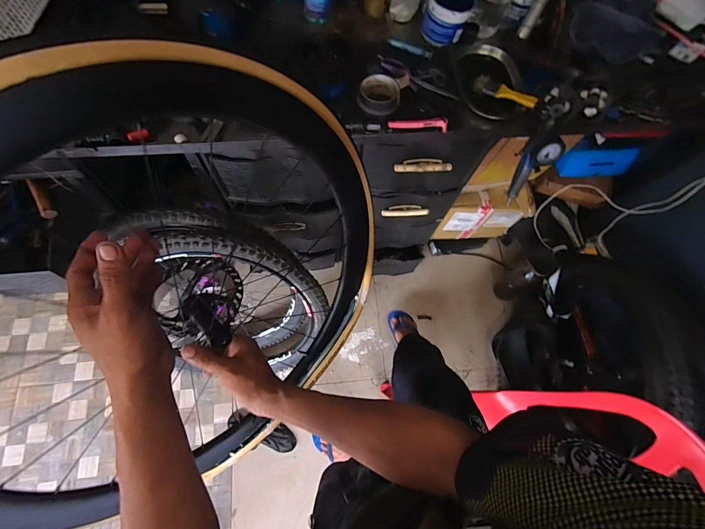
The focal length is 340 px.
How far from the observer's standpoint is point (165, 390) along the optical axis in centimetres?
32.6

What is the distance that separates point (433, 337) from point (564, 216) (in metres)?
0.675

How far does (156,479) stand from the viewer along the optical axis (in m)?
0.296

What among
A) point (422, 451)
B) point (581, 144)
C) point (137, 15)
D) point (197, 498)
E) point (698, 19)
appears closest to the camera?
point (197, 498)

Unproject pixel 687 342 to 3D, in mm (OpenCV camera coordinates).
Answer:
(882, 205, 933)

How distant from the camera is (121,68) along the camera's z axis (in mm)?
332

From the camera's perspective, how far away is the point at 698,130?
34.96 inches

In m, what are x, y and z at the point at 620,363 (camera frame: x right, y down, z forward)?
(0.864, 0.319, 1.139)

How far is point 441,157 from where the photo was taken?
0.837 metres

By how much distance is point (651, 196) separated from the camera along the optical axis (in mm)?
1112

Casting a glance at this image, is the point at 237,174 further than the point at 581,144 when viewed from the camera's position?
No

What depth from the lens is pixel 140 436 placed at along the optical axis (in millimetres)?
293

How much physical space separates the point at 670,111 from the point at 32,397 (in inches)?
89.28

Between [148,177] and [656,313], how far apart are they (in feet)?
4.737

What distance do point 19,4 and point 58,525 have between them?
2.639 feet

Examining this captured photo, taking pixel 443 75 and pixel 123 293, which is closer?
pixel 123 293

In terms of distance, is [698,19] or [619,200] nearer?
[698,19]

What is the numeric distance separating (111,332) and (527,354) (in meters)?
1.407

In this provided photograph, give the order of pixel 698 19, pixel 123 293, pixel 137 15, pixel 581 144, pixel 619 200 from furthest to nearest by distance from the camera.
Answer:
1. pixel 619 200
2. pixel 581 144
3. pixel 698 19
4. pixel 137 15
5. pixel 123 293

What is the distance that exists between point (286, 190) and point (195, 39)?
37.0 centimetres

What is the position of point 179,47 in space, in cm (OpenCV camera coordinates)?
(-15.8, -19.8, 30.6)

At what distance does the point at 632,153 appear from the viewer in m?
1.137

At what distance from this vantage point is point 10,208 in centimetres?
82.3
